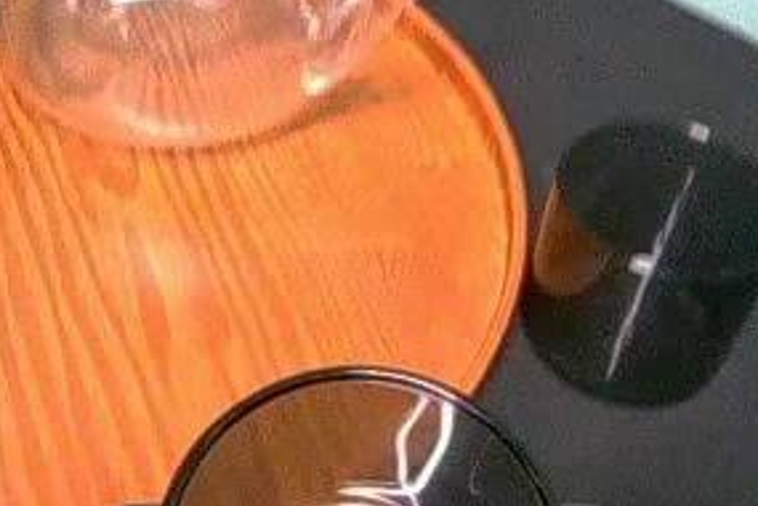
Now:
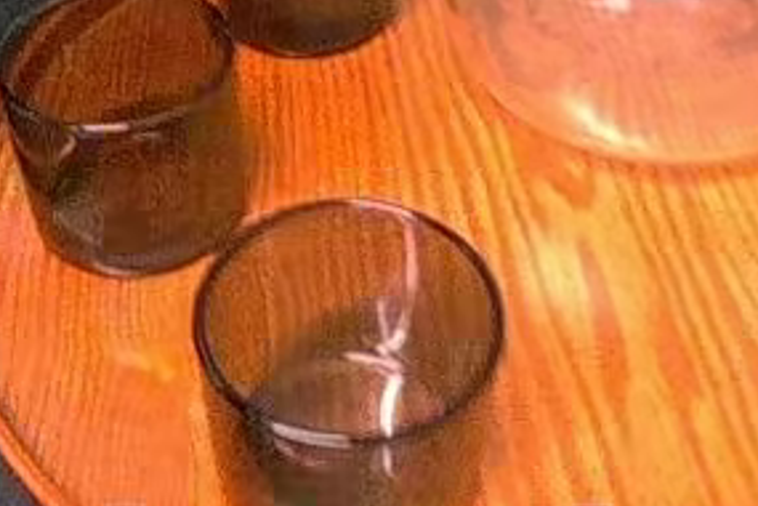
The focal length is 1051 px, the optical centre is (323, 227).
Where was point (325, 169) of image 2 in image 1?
out of view
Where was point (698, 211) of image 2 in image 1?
[227, 182]
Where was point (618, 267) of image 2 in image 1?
[160, 243]
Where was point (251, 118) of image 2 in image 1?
out of view
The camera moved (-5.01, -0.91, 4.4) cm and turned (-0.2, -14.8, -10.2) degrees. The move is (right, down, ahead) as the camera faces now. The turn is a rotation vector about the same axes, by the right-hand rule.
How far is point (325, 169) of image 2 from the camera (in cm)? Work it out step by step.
Same point in image 1: out of view, so can't triangulate
Depth ~ 33.9 cm
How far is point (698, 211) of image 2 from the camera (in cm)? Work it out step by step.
Same point in image 1: (227, 182)
Lens distortion: small
Corrected for the turn = (227, 182) rotated by (0.2, 14.8, 10.2) degrees = (509, 186)
Disparity in x = 509 - 698 = -189 px
Pixels from centre = 509 - 323 = 186 px
Depth = (focal length * move right - pixels from centre * move ahead) / disparity = (1051 * (-5.01) - 186 * 4.4) / (-189) = (-5265.51 - 818.4) / (-189) = -6083.91 / (-189) = 32.2 cm
